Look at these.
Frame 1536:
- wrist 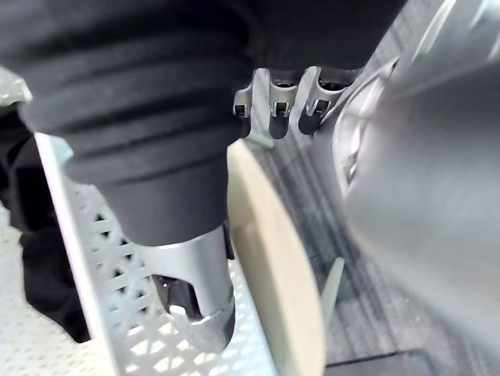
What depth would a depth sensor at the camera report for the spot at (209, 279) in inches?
2.8 in.
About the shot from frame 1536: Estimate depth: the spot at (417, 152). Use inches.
5.2 in.
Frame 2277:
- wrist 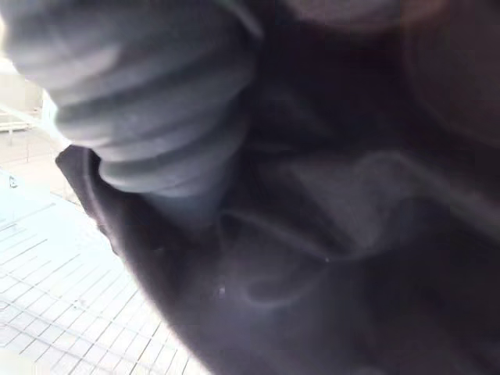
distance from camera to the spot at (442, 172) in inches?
3.2 in.
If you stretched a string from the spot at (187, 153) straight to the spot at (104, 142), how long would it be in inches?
0.9 in.
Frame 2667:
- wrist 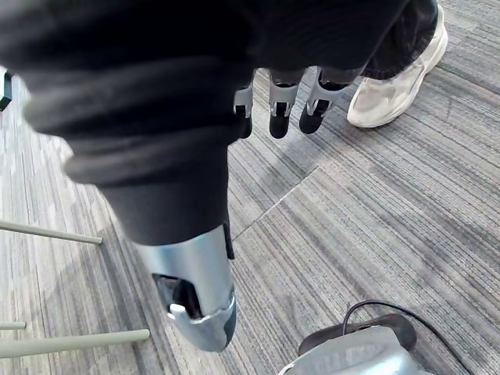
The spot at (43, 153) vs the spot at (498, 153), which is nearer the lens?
The spot at (498, 153).
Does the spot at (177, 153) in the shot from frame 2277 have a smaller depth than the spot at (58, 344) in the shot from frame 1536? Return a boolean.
True
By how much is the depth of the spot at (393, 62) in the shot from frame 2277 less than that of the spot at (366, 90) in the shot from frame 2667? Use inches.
18.1 in.
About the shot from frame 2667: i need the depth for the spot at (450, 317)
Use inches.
14.3 in.
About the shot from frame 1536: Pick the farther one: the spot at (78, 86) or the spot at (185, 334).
The spot at (185, 334).
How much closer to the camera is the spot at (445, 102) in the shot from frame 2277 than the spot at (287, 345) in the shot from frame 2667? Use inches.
14.3 in.
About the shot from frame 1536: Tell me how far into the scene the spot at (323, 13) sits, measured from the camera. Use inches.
2.6 in.
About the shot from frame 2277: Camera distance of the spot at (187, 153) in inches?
2.5 in.
